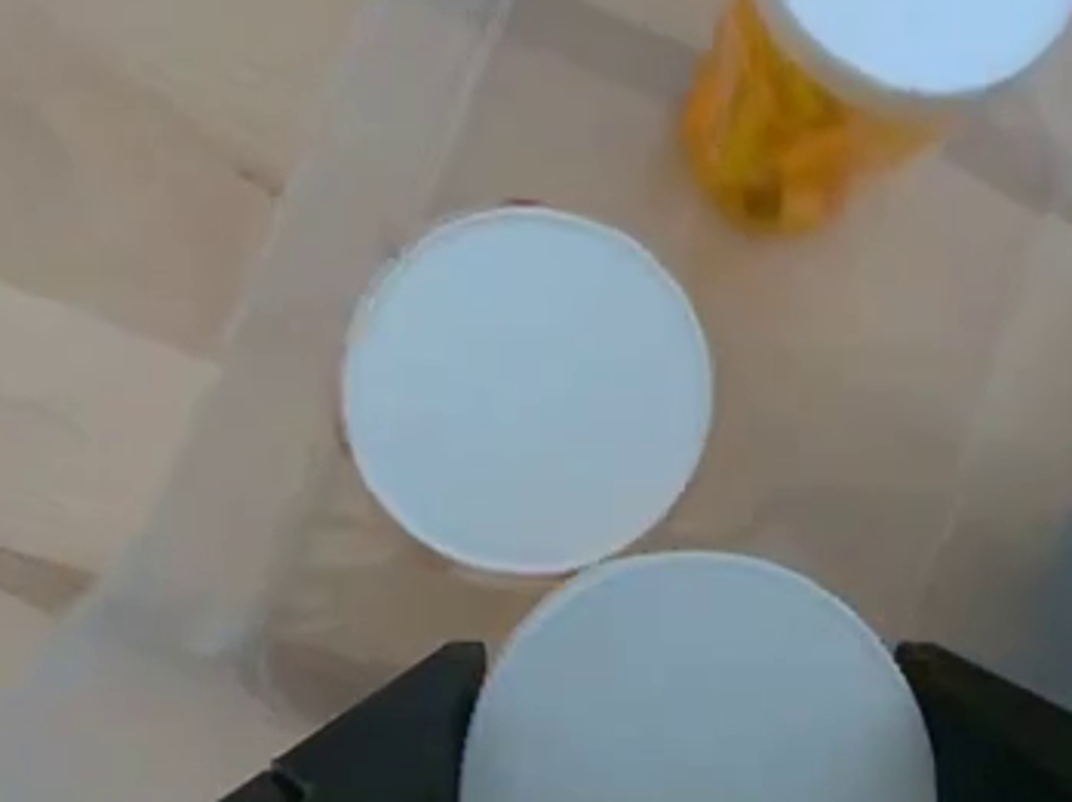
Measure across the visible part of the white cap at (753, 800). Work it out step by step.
Real span ~ 4.1 cm
Edge pixels: (462, 800), (935, 800)
Span in pixels = 935 - 462 = 473 px
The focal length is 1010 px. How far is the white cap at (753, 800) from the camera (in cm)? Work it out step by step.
Distance = focal length * real span / span in pixels = 1010 * 4.1 / 473 = 8.8 cm
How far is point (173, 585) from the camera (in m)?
0.18
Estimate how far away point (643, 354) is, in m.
0.12
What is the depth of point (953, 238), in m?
0.20
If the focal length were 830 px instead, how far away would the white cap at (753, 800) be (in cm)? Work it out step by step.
Distance = focal length * real span / span in pixels = 830 * 4.1 / 473 = 7.2 cm
